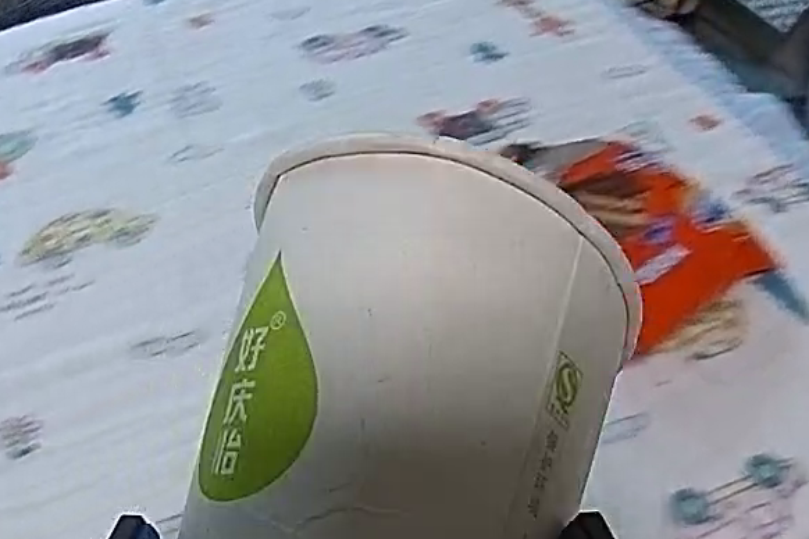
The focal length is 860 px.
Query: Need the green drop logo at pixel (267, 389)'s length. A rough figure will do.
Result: 1 inch
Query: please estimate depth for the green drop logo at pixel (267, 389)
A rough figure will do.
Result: 4 inches
